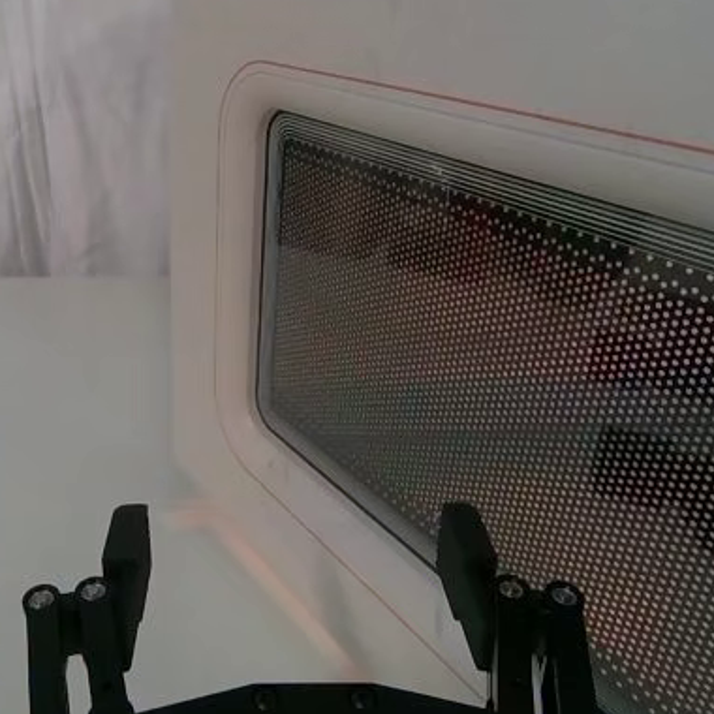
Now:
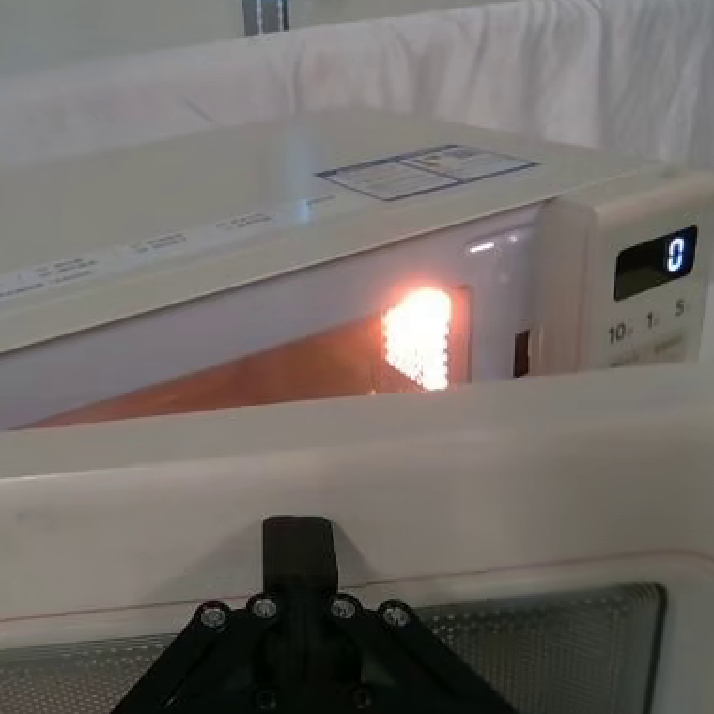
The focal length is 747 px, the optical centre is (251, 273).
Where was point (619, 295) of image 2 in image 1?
out of view
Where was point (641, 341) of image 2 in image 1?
out of view
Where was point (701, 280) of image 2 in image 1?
out of view
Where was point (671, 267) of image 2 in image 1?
out of view
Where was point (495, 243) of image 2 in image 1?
out of view
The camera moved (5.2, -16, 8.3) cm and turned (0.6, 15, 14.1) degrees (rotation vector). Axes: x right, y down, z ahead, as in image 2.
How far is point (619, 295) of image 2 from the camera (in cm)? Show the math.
Match in image 1: out of view, so can't triangulate
Depth ≈ 31.9 cm
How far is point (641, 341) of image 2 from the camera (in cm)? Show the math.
Match in image 1: out of view, so can't triangulate
Depth ≈ 33.5 cm
